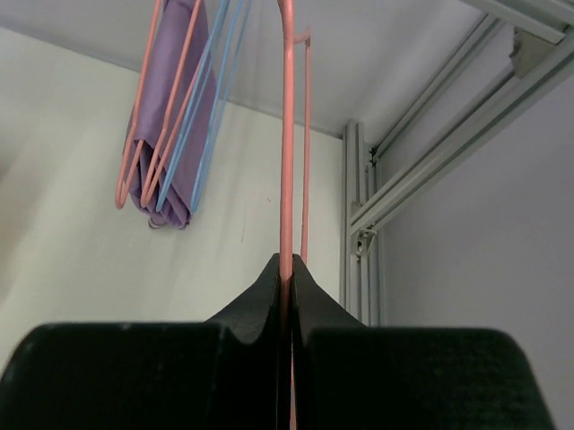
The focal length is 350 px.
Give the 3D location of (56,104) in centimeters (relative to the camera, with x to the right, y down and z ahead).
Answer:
(-44.0, -21.2, 65.1)

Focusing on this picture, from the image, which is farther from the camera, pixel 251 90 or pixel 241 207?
pixel 251 90

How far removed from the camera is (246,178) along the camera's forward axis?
2.344 ft

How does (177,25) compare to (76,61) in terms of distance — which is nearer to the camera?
(177,25)

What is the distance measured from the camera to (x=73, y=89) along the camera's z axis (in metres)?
0.678

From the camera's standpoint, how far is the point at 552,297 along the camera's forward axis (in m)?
0.378

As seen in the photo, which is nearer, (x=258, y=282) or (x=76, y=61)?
(x=258, y=282)

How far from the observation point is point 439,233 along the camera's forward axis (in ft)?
1.945

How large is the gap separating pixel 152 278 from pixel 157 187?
20.1cm

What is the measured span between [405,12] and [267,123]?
0.350 metres

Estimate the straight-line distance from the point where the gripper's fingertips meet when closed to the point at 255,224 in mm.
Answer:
528

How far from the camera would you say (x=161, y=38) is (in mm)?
406

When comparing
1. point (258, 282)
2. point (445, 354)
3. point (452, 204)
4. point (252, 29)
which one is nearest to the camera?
point (445, 354)

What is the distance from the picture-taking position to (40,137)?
0.613m

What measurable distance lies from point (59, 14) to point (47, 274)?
1.666 feet

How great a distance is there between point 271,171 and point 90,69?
0.424 meters

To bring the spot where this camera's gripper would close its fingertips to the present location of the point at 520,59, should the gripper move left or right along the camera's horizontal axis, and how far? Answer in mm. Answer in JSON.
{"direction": "right", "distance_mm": 232}

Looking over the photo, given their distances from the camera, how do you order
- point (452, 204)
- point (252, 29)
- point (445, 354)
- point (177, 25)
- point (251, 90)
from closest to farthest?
point (445, 354), point (177, 25), point (452, 204), point (252, 29), point (251, 90)

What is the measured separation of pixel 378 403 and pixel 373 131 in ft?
2.900

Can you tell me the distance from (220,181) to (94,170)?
22.2 centimetres

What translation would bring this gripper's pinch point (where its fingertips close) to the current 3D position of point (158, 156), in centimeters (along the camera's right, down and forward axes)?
(-14.3, -8.3, 23.1)

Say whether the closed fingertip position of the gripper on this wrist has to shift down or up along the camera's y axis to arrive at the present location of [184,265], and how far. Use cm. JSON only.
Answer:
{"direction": "down", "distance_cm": 6.6}

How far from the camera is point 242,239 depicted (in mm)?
651

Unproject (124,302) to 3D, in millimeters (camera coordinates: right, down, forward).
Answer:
(-258, 132, 539)

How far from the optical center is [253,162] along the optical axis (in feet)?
2.422

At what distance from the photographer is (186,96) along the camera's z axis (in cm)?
42.4

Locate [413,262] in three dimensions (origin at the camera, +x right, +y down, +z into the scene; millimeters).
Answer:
(226, 83, 643)
